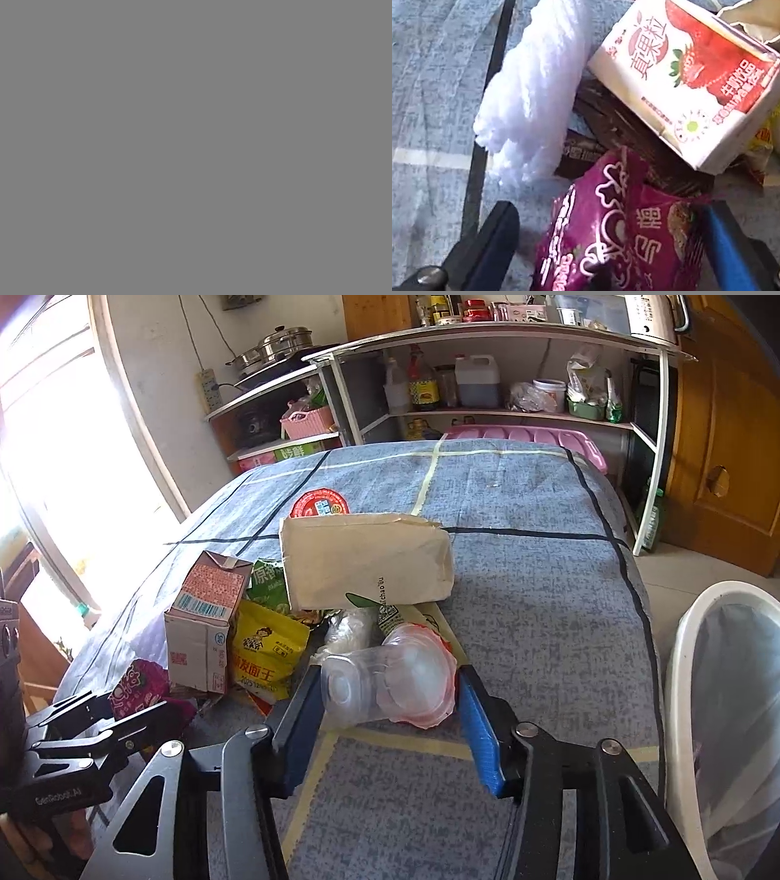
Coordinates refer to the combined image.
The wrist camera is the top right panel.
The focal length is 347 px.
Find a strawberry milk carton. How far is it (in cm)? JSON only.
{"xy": [687, 73], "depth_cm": 12.9}
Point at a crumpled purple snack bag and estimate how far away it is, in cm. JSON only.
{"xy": [631, 259], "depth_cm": 8.7}
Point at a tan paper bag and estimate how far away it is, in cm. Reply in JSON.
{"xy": [776, 23], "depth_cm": 17.5}
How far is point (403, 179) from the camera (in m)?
0.12
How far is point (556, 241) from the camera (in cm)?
9.8
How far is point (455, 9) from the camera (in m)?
0.20
